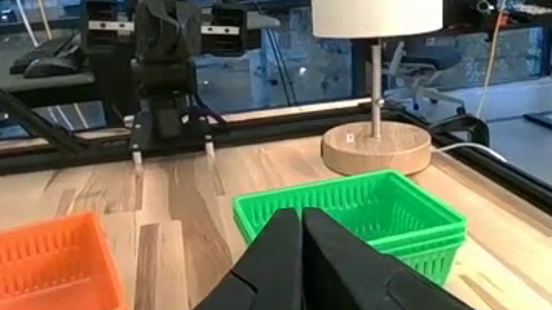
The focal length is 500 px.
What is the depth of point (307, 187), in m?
0.422
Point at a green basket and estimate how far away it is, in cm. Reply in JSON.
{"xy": [384, 208], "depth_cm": 44.7}
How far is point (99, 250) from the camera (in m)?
0.388
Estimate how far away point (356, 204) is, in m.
0.447
